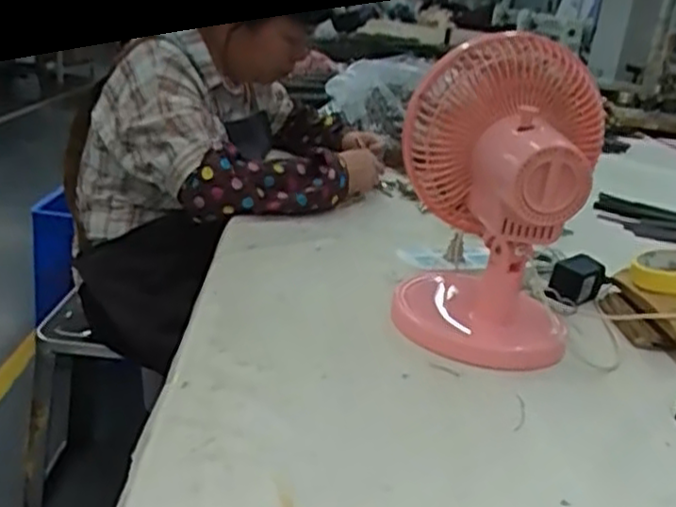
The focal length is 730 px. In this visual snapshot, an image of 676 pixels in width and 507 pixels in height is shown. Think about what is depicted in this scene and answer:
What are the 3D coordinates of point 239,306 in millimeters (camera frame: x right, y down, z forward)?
(-102, 55, 756)

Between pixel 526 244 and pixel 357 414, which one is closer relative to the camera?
pixel 357 414

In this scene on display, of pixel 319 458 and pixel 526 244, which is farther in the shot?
pixel 526 244

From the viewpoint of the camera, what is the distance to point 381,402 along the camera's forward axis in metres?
0.641

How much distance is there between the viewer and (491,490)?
539mm

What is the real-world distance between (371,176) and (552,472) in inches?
31.07

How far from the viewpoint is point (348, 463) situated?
547 mm

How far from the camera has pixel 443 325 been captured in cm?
79.9

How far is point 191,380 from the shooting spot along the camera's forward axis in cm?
61.1

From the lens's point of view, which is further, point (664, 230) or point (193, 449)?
point (664, 230)

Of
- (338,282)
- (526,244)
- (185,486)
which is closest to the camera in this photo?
(185,486)

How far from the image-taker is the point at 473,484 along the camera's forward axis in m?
0.540

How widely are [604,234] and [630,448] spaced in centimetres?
84.6

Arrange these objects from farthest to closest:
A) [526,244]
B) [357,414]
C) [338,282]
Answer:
1. [338,282]
2. [526,244]
3. [357,414]

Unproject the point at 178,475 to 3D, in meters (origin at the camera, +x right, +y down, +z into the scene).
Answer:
(-0.112, 0.155, 0.508)

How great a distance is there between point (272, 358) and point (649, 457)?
34.1cm

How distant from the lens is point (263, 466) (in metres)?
0.523

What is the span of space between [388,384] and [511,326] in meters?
0.197

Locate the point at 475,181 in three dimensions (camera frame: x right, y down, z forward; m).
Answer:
(0.151, -0.079, 0.796)

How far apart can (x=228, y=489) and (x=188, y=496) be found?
27mm

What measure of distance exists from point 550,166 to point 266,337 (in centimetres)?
31.3

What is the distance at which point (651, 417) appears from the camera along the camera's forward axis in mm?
685

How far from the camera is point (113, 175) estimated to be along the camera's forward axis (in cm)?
123.1
